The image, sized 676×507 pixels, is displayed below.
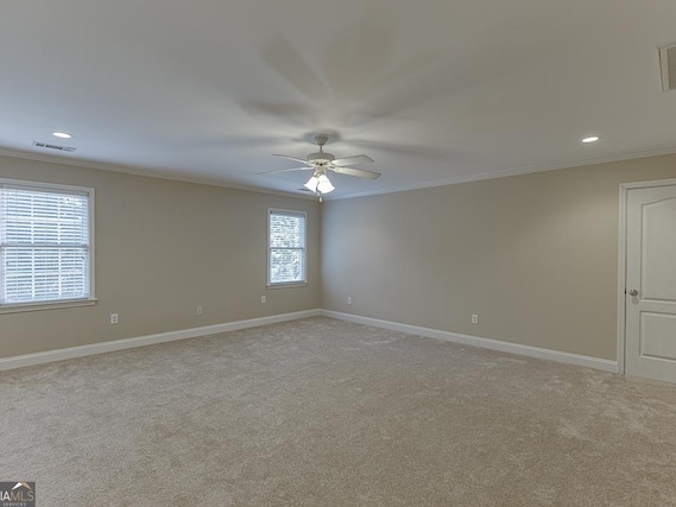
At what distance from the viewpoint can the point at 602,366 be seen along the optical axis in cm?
413

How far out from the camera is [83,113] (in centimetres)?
290

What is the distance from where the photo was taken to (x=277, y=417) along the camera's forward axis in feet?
9.72

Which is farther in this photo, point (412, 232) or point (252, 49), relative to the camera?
point (412, 232)

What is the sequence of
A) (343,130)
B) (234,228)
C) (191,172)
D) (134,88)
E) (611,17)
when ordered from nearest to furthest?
(611,17), (134,88), (343,130), (191,172), (234,228)

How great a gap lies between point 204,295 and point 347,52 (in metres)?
4.73

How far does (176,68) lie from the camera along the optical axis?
7.07ft

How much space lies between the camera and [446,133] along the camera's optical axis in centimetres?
330

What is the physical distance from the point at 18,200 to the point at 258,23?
4.10m

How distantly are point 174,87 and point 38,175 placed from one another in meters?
3.05

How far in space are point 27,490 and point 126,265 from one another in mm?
3318

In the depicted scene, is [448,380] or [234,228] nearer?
[448,380]

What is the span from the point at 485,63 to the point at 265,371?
3559 millimetres

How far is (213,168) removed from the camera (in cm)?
484

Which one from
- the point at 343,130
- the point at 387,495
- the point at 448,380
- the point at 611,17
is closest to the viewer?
the point at 611,17

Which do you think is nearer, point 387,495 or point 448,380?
point 387,495

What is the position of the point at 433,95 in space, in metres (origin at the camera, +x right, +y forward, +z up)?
(0.66, 2.48, 1.10)

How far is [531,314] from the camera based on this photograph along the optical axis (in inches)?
184

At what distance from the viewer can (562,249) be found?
4.43 meters

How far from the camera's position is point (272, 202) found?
6643mm

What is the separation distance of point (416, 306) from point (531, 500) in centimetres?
390

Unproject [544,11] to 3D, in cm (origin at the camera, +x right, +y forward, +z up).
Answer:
(93, 161, 109)

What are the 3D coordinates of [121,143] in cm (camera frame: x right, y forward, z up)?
(-223, 371, 114)
